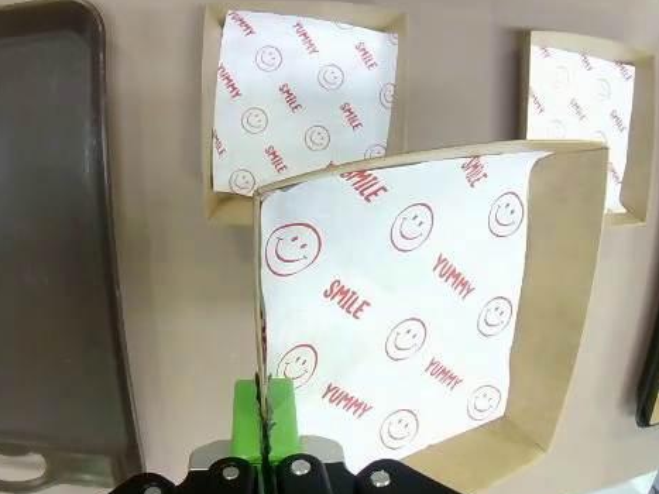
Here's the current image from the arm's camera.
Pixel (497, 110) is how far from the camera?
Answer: 37.5 centimetres.
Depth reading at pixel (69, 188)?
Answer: 32.8 centimetres.
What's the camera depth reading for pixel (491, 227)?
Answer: 16.9 centimetres.
